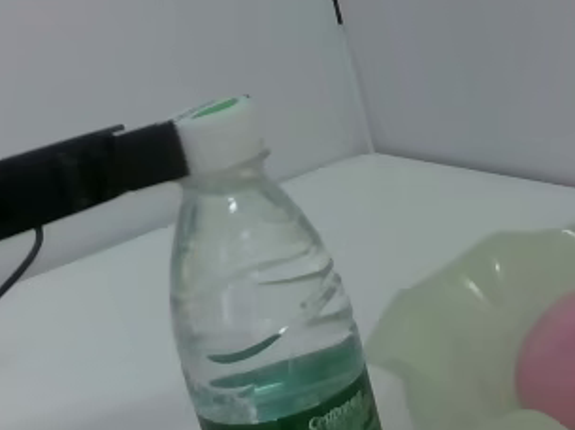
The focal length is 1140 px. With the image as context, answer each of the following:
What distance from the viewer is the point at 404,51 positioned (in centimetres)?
92.1

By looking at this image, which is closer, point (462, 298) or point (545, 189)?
point (462, 298)

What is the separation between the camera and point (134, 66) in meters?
0.927

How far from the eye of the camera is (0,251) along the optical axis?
2.978 ft

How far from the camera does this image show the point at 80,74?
35.74 inches

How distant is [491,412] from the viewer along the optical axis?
480 millimetres

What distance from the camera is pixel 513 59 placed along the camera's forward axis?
0.794 m

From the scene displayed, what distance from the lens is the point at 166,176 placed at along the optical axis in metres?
0.354

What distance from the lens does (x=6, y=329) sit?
2.618ft

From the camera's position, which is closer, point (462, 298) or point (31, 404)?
point (462, 298)

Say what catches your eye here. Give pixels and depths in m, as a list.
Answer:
- bottle [293, 425]: 0.361 m
- fruit plate [468, 349]: 0.500 m

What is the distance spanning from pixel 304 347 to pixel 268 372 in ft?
0.045

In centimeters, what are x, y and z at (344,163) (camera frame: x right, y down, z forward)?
(5.0, -4.6, 101.4)

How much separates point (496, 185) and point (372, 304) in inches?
8.18

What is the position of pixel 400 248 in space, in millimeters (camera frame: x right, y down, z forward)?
(75, 22, 754)

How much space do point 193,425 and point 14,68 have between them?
0.415 metres

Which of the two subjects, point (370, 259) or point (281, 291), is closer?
point (281, 291)

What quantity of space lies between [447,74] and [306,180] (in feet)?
0.566
